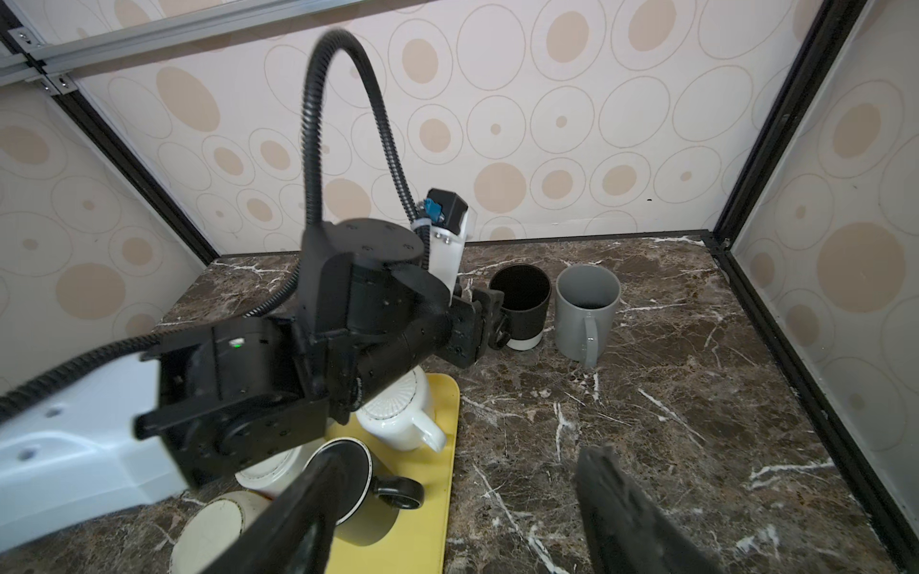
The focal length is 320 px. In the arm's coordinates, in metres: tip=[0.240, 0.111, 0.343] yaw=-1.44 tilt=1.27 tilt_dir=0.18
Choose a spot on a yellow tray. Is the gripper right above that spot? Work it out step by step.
Yellow tray: at (409, 551)
Where the gripper would land: below the picture
Error right in the picture ≈ -0.111 m
Error up in the picture ≈ 0.031 m
Picture right, in the arm's axes = (cos(yaw), sin(yaw)) = (cos(-1.44), sin(-1.44)) = (0.130, -0.991)
Picture up, in the arm's axes = (-sin(yaw), cos(yaw)) = (0.991, 0.130)
Move = error right × picture right + error up × picture up = -0.111 × (0.130, -0.991) + 0.031 × (0.991, 0.130) = (0.016, 0.114) m
Goal = tip + move = (0.240, 0.111) + (0.016, 0.114) = (0.256, 0.225) m
Distance to move = √(0.016² + 0.114²) = 0.115 m
Lined up (within 0.02 m)? 0.115 ≥ 0.02, so no
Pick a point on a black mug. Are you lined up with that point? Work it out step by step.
Black mug: at (524, 283)
Where the gripper would land: below the picture
Error right in the picture ≈ 0.063 m
Error up in the picture ≈ 0.321 m
Picture right, in the arm's axes = (cos(yaw), sin(yaw)) = (cos(-1.44), sin(-1.44)) = (0.130, -0.991)
Picture up, in the arm's axes = (-sin(yaw), cos(yaw)) = (0.991, 0.130)
Move = error right × picture right + error up × picture up = 0.063 × (0.130, -0.991) + 0.321 × (0.991, 0.130) = (0.326, -0.021) m
Goal = tip + move = (0.240, 0.111) + (0.326, -0.021) = (0.566, 0.090) m
Distance to move = √(0.326² + (-0.021)²) = 0.327 m
Lined up (within 0.02 m)? 0.327 ≥ 0.02, so no
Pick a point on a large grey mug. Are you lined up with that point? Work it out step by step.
Large grey mug: at (588, 290)
Where the gripper would land: below the picture
Error right in the picture ≈ 0.149 m
Error up in the picture ≈ 0.292 m
Picture right, in the arm's axes = (cos(yaw), sin(yaw)) = (cos(-1.44), sin(-1.44)) = (0.130, -0.991)
Picture up, in the arm's axes = (-sin(yaw), cos(yaw)) = (0.991, 0.130)
Move = error right × picture right + error up × picture up = 0.149 × (0.130, -0.991) + 0.292 × (0.991, 0.130) = (0.309, -0.110) m
Goal = tip + move = (0.240, 0.111) + (0.309, -0.110) = (0.549, 0.001) m
Distance to move = √(0.309² + (-0.110)²) = 0.328 m
Lined up (within 0.02 m)? 0.328 ≥ 0.02, so no
